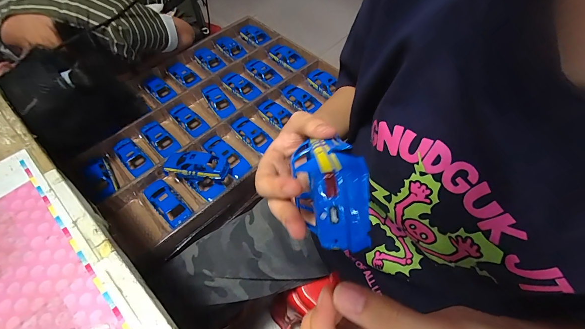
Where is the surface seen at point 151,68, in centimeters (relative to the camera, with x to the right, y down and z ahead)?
(-38.2, -26.1, 75.2)

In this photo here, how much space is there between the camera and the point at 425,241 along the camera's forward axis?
28.1 cm

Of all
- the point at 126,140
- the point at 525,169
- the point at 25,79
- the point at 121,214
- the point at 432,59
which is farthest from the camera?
the point at 126,140

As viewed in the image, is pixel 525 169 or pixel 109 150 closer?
pixel 525 169

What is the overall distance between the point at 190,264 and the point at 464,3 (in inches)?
20.16

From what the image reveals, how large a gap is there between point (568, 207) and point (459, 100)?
93mm

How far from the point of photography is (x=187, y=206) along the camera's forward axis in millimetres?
559

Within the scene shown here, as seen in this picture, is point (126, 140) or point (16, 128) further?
point (126, 140)

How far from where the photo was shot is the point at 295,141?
243 millimetres

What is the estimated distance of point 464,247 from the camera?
0.247 meters

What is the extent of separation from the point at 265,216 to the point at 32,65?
0.492 meters

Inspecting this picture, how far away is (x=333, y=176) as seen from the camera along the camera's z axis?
0.142 m

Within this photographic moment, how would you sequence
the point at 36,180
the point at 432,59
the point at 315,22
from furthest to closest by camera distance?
1. the point at 315,22
2. the point at 36,180
3. the point at 432,59

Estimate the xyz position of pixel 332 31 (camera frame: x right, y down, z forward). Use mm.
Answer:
(303, -1019, 2156)

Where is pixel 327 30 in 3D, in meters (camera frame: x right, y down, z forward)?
(0.264, -1.015, 2.124)

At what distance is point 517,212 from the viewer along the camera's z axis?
0.201 meters

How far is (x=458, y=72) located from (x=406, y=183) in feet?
0.351

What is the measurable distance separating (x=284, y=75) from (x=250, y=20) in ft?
0.867

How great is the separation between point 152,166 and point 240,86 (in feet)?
0.980

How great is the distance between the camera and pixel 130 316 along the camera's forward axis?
27.4cm

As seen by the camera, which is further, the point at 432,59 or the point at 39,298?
the point at 39,298

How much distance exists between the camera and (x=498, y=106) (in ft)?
0.615

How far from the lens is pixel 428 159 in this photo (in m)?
0.248
